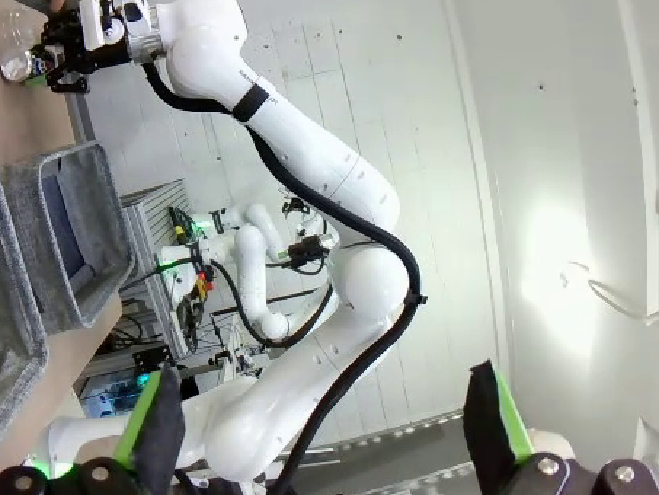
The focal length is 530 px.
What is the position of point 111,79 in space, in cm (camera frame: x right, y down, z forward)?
(-142.5, -111.0, 314.0)

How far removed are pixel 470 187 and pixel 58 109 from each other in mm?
3296

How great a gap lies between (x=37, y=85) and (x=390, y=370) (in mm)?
3596

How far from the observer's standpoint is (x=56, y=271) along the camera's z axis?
568 millimetres

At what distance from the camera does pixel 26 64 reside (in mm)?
633

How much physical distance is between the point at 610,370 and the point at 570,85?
152.5cm

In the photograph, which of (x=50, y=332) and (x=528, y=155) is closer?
(x=50, y=332)

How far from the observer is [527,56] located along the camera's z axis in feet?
8.610

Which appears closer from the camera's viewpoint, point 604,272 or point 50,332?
point 50,332

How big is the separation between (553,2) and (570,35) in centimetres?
19.6

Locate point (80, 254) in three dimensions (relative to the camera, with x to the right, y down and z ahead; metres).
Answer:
(-0.411, 0.012, 0.807)

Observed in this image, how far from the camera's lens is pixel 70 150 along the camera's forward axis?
0.657 meters

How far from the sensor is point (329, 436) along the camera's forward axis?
4028 millimetres

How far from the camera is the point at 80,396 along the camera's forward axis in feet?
7.813

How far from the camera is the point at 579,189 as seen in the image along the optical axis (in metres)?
2.507

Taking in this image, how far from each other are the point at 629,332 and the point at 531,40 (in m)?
1.585

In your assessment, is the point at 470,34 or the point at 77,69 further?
the point at 470,34

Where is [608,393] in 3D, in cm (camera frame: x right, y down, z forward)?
(158.3, 82.0, 261.4)

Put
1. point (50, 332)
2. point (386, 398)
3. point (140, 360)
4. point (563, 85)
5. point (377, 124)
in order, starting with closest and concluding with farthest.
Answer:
point (50, 332) → point (140, 360) → point (563, 85) → point (377, 124) → point (386, 398)

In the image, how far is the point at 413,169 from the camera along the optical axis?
3.672 meters

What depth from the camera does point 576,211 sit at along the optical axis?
8.489 ft

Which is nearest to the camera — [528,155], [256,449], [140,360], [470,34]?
[256,449]

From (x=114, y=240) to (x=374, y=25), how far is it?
3044 millimetres
